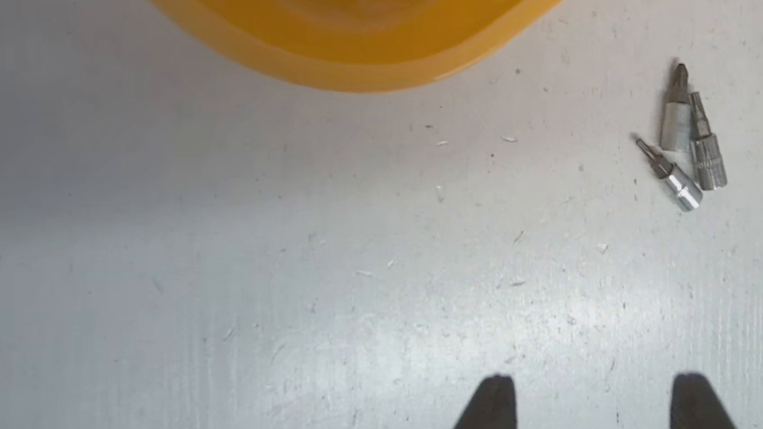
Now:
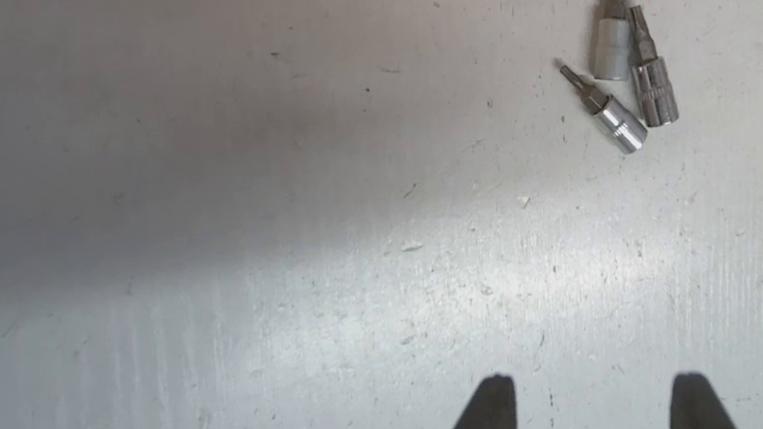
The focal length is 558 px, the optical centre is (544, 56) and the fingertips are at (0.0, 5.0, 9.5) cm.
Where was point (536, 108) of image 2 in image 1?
[615, 172]
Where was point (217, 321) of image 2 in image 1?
[373, 336]
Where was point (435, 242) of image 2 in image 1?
[535, 279]
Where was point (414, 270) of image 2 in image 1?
[518, 302]
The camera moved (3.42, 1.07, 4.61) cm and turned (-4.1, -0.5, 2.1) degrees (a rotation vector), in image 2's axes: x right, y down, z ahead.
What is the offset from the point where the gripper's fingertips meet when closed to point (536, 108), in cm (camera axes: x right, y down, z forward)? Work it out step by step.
In image 1: (615, 172)
Lens distortion: small
Corrected for the turn = (615, 172) rotated by (4.1, 0.5, -2.1) degrees = (623, 128)
Disparity in x = 623 - 536 = 87 px
Pixels from centre = 623 - 544 = 79 px
Depth = (focal length · move right - pixels from centre · move ahead) / disparity = (558 · 3.42 - 79 · 4.61) / 87 = (1908.36 - 364.19) / 87 = 1544.17 / 87 = 17.7 cm
Right of the camera = (x - centre x) · depth / focal length = (536 - 544) · 17.7 / 558 = -0.3 cm
Down from the camera = (y - centre y) · depth / focal length = (108 - 56) · 17.7 / 558 = 1.6 cm
From the fingertips = (right, down, depth) - fingertips = (-0.3, 1.6, 17.7) - (0.0, 5.0, 9.5) = (-0.3, -3.4, 8.2) cm
Would the fingertips close on that exact spot? no
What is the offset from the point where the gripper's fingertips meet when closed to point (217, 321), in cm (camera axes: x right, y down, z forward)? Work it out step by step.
In image 1: (373, 336)
Lens distortion: small
Corrected for the turn = (373, 336) rotated by (4.1, 0.5, -2.1) degrees = (393, 293)
Disparity in x = 393 - 217 = 176 px
Pixels from centre = 393 - 544 = -151 px
Depth = (focal length · move right - pixels from centre · move ahead) / disparity = (558 · 3.42 - (-151) · 4.61) / 176 = (1908.36 - (-696.11)) / 176 = 2604.47 / 176 = 14.8 cm
Right of the camera ≈ -8.7 cm
Down from the camera ≈ 6.6 cm
From the fingertips = (right, down, depth) - fingertips = (-8.7, 6.6, 14.8) - (0.0, 5.0, 9.5) = (-8.7, 1.6, 5.3) cm
Would the fingertips close on that exact spot? no
